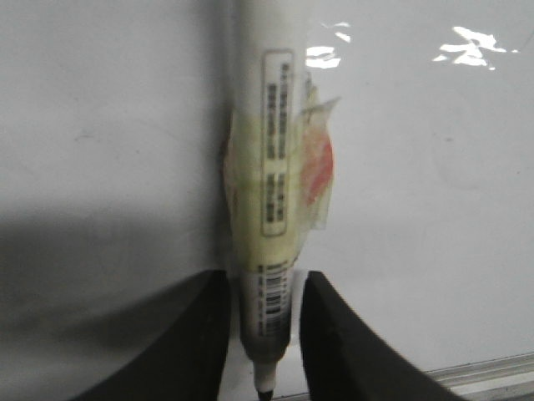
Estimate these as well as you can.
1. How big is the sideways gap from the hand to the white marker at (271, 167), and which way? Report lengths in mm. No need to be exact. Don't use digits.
Right by one millimetre.
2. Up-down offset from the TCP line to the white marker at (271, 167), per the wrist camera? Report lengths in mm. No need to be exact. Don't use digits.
Up by forty-five millimetres.
